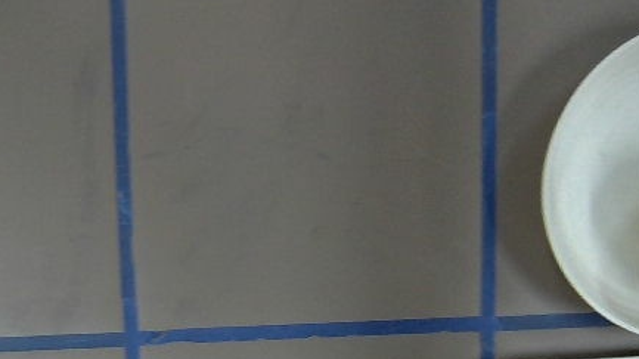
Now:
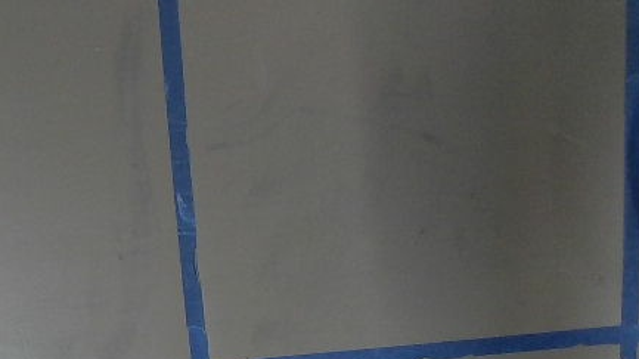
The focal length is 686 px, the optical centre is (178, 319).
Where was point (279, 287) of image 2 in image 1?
[198, 270]
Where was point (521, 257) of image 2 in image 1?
[395, 256]
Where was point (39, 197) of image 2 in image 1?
[8, 188]
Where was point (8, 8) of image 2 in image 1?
out of view
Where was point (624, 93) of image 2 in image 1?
[479, 128]
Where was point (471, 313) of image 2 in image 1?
[354, 300]
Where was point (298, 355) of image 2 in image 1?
[212, 327]
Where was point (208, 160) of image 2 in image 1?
[144, 165]
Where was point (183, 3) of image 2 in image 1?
[128, 43]
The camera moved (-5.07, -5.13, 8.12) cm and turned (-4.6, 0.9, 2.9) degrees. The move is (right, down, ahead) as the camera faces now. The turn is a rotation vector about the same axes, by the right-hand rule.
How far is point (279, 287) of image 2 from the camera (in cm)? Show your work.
Same point in image 1: (198, 270)
Lens distortion: small
With the camera's turn undone = (198, 270) rotated by (4.6, -0.9, -2.9) degrees = (183, 214)
Parallax in x = 183 - 279 = -96 px
Pixels from centre = 183 - 178 = 5 px
Depth = (focal length * move right - pixels from centre * move ahead) / parallax = (686 * (-5.07) - 5 * 8.12) / (-96) = (-3478.02 - 40.6) / (-96) = -3518.62 / (-96) = 36.7 cm
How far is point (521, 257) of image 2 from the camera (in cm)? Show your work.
Same point in image 1: (395, 256)
Lens distortion: small
With the camera's turn undone = (395, 256) rotated by (4.6, -0.9, -2.9) degrees = (381, 190)
Parallax in x = 381 - 521 = -140 px
Pixels from centre = 381 - 178 = 203 px
Depth = (focal length * move right - pixels from centre * move ahead) / parallax = (686 * (-5.07) - 203 * 8.12) / (-140) = (-3478.02 - 1648.36) / (-140) = -5126.38 / (-140) = 36.6 cm
